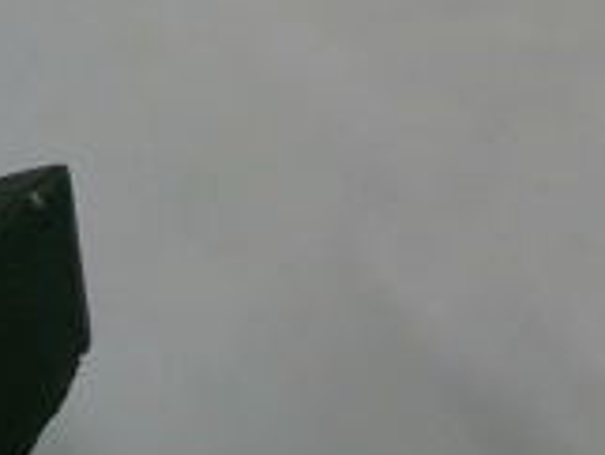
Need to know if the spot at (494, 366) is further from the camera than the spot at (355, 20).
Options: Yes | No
No

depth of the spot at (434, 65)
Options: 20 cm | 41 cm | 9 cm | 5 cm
20 cm

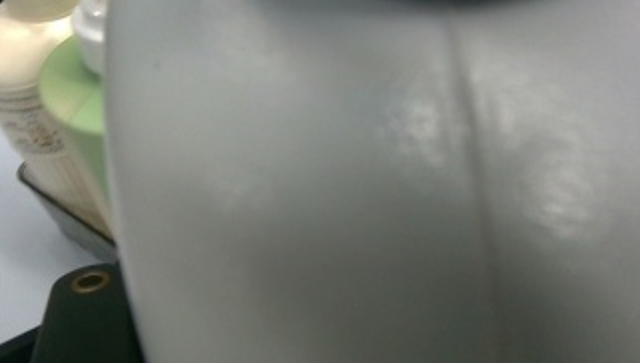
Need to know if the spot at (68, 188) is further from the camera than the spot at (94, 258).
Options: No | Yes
No

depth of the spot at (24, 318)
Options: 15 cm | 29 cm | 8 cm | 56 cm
29 cm

